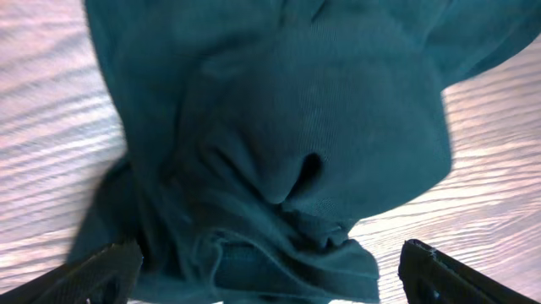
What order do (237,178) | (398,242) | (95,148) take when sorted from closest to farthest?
(237,178), (95,148), (398,242)

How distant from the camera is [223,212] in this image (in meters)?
0.151

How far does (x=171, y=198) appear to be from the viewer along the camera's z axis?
0.161 m

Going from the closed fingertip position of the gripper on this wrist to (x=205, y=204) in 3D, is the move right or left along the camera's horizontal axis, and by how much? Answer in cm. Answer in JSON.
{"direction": "left", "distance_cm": 3.6}

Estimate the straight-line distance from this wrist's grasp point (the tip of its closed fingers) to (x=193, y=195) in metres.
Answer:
0.075

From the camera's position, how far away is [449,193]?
0.244m

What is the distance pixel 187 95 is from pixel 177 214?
2.75 inches

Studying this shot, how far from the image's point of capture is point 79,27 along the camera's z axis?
0.542 ft

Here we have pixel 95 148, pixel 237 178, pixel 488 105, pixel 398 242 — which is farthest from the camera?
pixel 488 105

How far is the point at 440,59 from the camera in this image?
0.220m

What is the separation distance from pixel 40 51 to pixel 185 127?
0.097 m

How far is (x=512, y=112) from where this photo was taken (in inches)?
10.25

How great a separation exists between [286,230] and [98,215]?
0.382 ft

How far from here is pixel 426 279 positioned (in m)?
0.080

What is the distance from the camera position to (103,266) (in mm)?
75

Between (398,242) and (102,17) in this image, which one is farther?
(398,242)

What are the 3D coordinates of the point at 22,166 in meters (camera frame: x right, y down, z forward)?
(-0.147, 0.008, 0.160)

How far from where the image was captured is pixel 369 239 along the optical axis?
224 millimetres

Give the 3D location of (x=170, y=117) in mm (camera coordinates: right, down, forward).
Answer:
(-61, -21, 165)

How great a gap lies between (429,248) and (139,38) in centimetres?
17.6

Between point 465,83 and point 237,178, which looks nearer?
point 237,178

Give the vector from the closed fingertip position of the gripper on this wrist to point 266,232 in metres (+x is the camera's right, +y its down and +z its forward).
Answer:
(-0.002, 0.011, 0.060)

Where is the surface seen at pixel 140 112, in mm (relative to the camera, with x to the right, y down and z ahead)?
(-79, -24, 165)

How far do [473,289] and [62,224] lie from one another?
0.669ft

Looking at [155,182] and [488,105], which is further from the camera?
[488,105]

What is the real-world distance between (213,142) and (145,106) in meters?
0.055

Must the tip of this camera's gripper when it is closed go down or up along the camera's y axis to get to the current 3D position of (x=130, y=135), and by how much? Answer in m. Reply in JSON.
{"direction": "up", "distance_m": 0.044}
